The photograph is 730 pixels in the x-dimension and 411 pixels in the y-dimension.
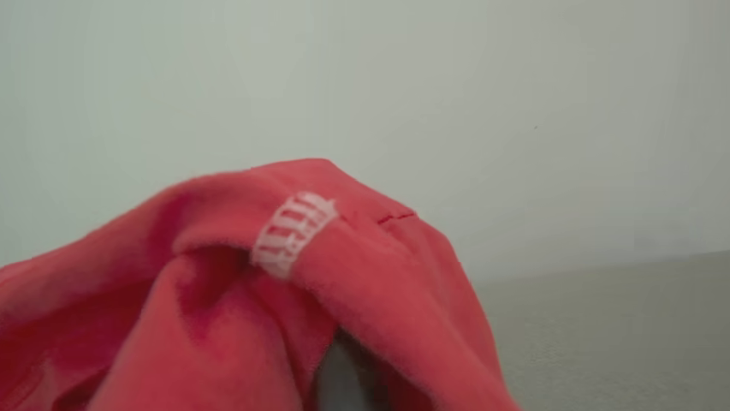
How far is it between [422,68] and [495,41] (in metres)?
0.140

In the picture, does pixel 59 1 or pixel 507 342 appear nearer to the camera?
pixel 507 342

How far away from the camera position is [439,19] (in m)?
0.744

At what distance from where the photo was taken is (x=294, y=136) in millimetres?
730

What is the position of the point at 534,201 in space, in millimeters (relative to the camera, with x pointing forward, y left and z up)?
(888, -332, 7)

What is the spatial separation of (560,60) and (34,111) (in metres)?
0.916

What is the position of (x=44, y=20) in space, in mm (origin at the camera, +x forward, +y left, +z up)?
(577, 492, 288)

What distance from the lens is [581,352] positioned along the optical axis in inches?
16.76

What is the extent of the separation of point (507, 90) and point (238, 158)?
19.79 inches

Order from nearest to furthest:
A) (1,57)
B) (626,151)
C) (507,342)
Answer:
(507,342) → (1,57) → (626,151)

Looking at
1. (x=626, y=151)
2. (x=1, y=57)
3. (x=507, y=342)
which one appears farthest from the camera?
(x=626, y=151)

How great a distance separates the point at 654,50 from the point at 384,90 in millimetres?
532

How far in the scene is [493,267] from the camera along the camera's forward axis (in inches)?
35.72

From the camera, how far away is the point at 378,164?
78.5 cm

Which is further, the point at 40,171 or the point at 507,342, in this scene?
the point at 40,171

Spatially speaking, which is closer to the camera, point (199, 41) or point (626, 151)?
point (199, 41)

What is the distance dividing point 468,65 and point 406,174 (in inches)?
8.59

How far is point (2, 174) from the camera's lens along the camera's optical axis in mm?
608

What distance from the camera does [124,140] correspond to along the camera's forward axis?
2.139ft

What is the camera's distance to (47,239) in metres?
0.650

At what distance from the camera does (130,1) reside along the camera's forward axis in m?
0.607

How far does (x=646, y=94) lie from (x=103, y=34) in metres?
0.992

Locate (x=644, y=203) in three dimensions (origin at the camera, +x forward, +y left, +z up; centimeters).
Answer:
(95.7, -58.4, 0.4)
